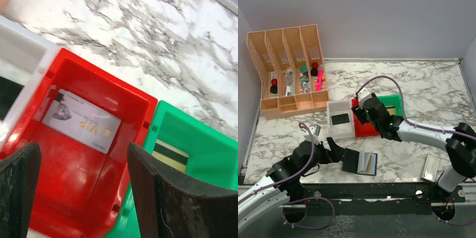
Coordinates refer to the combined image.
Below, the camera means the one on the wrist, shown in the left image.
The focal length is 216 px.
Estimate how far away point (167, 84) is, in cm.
33.8
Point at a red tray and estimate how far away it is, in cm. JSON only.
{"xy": [107, 79], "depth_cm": 22.5}
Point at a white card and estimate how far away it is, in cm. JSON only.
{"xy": [81, 120], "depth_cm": 28.5}
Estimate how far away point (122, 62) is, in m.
0.329
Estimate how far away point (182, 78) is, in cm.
34.8
